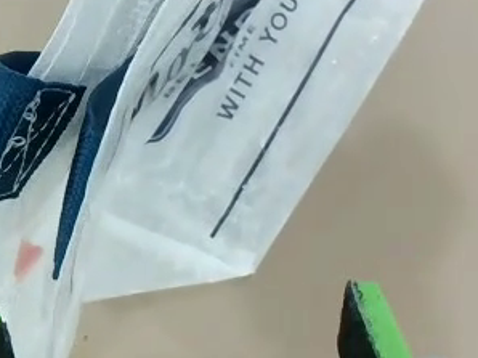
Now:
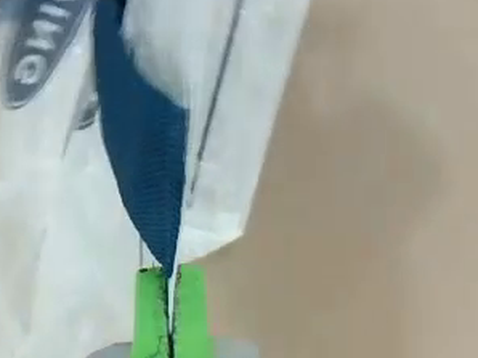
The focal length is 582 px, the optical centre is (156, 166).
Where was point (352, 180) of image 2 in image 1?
[414, 194]
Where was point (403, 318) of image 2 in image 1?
[448, 333]
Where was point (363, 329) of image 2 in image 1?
[408, 341]
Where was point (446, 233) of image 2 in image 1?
out of view
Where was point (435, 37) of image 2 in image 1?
out of view
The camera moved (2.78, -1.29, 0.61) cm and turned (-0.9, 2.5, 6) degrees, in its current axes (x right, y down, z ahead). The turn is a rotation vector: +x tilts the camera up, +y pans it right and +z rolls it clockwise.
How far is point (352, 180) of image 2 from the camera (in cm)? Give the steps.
Same point in image 1: (414, 194)
Lens distortion: too large to triangulate
Depth ≈ 33.8 cm
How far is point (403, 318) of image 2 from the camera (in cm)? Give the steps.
Same point in image 1: (448, 333)
Lens distortion: too large to triangulate
Depth ≈ 33.8 cm
